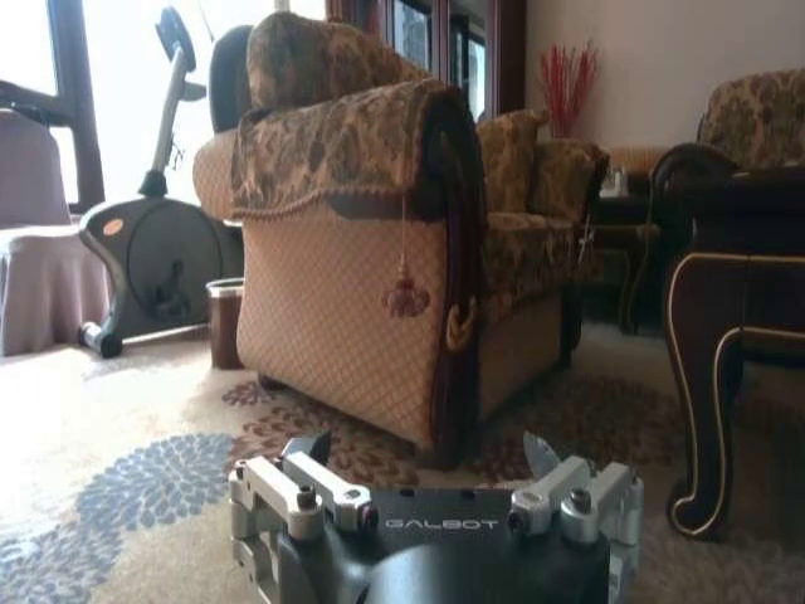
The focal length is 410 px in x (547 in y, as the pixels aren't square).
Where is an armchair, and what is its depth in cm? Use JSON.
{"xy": [404, 305], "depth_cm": 77.8}
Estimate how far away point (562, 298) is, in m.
1.491
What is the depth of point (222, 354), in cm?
163.4
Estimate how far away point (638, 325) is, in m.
2.029
